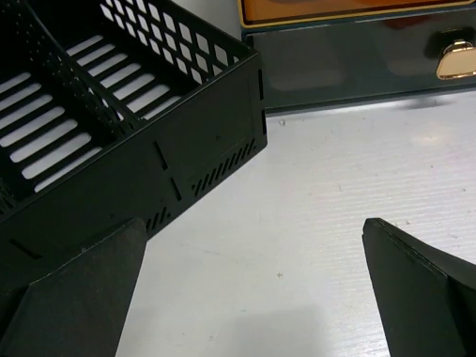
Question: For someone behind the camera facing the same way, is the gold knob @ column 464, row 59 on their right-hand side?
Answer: Yes

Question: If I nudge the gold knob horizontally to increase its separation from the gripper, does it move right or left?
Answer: Right

